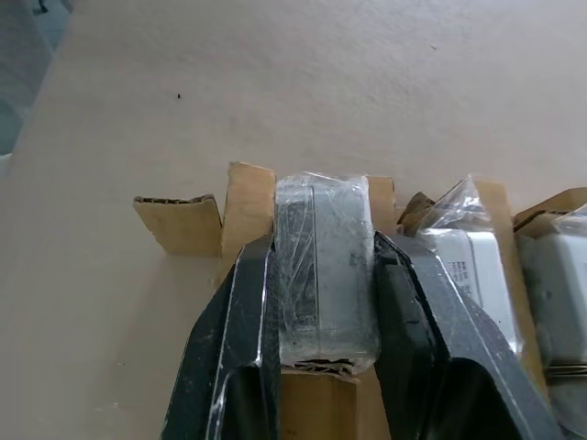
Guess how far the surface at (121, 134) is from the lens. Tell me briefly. Along the camera's viewing axis, the surface at (121, 134) is 151 millimeters out.
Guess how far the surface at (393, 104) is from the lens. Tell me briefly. Along the camera's viewing axis, the surface at (393, 104) is 171 millimeters out.
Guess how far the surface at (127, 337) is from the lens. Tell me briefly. Along the camera's viewing axis, the surface at (127, 337) is 115 millimeters out.
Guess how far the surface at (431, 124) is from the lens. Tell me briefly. Along the camera's viewing axis, the surface at (431, 124) is 169 millimeters out.
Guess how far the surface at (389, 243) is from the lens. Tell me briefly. Along the camera's viewing axis, the surface at (389, 243) is 89 millimeters out.
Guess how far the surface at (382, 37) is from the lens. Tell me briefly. Along the camera's viewing axis, the surface at (382, 37) is 189 millimeters out.
